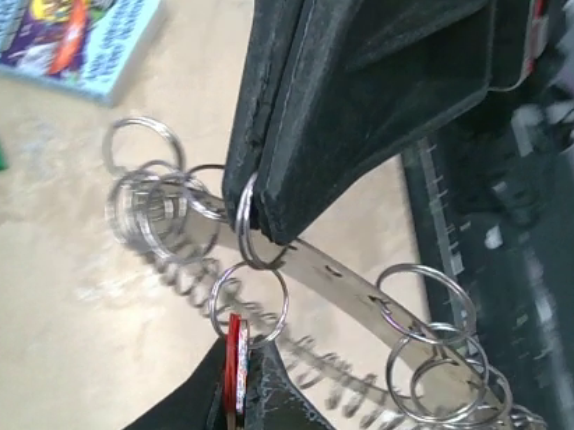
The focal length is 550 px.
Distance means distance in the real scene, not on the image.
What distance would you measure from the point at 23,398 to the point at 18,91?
0.31 metres

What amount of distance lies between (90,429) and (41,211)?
20.2 centimetres

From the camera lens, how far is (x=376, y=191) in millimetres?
496

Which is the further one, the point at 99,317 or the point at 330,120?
the point at 99,317

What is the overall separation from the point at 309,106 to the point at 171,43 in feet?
1.70

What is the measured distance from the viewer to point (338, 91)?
0.10 meters

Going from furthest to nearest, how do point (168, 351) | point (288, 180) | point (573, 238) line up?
1. point (573, 238)
2. point (168, 351)
3. point (288, 180)

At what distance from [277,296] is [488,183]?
0.21 m

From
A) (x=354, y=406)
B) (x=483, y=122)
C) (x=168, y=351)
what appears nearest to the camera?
(x=354, y=406)

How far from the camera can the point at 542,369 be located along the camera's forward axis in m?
0.41

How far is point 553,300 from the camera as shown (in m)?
0.44

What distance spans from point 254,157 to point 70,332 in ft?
1.28

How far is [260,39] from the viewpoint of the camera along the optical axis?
10.7 cm

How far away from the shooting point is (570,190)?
1.589 feet

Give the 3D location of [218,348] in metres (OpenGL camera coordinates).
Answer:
(-0.016, -0.032, -0.127)

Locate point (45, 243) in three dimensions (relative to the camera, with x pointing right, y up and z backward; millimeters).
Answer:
(-214, -25, -474)

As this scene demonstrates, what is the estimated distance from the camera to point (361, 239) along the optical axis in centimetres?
47.4

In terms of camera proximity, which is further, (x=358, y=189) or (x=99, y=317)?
(x=358, y=189)

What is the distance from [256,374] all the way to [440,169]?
0.42 meters

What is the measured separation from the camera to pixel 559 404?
0.40 metres

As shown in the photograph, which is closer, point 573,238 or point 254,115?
point 254,115

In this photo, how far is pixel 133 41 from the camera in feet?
1.81

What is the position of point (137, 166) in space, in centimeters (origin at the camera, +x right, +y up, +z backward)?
(-14.0, 4.4, -50.9)
